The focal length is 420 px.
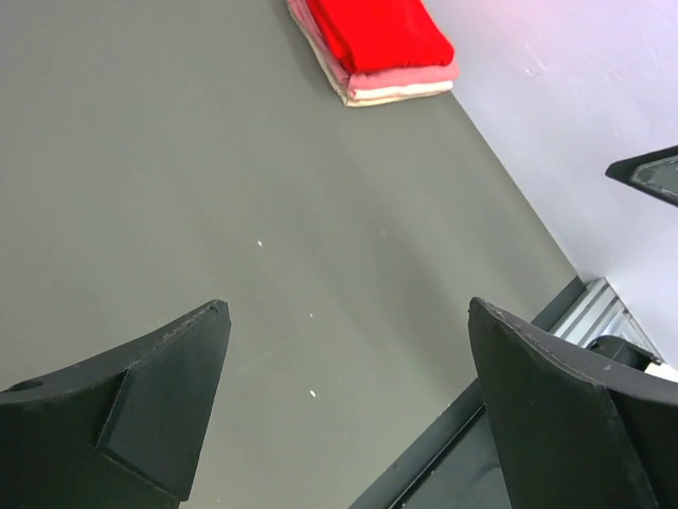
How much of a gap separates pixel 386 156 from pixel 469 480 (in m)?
0.468

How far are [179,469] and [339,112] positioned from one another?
0.608m

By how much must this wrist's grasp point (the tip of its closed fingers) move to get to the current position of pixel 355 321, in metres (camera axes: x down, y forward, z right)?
(0.064, 0.372, 0.013)

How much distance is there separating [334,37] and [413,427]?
55.2 cm

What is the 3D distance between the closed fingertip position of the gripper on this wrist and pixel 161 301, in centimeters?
34.1

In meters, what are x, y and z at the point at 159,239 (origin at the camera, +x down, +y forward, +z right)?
(-0.018, 0.453, -0.203)

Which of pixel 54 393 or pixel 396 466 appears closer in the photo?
pixel 54 393

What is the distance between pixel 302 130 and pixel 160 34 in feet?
0.742

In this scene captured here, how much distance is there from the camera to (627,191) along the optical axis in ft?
2.279

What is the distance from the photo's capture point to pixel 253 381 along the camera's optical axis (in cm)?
44.0

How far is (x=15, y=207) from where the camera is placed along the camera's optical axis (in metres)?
0.402

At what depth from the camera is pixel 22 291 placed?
38.0 centimetres

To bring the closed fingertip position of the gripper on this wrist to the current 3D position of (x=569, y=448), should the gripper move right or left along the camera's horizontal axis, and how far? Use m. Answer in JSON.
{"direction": "right", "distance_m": 0.043}

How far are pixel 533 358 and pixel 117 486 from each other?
3.65 inches

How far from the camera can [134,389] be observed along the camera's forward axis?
0.085m

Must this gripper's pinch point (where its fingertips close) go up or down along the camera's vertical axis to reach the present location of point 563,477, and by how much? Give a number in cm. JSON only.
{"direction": "down", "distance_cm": 2.6}

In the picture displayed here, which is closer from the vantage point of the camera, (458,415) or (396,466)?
(396,466)

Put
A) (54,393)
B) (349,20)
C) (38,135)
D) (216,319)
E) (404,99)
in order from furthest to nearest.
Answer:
1. (404,99)
2. (349,20)
3. (38,135)
4. (216,319)
5. (54,393)

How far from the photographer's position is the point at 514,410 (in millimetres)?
108

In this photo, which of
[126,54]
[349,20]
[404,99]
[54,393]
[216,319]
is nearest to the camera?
[54,393]

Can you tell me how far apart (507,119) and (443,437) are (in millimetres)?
594

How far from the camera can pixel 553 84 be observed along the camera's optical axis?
2.331 feet

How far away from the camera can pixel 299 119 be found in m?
0.605

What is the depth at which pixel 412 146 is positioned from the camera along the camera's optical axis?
0.693 m

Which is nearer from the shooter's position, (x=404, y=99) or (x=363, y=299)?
(x=363, y=299)

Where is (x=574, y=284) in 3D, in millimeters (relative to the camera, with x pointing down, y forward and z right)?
(55, 763, 428)

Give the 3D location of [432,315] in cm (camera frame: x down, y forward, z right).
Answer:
(8.4, 58.0, 12.4)
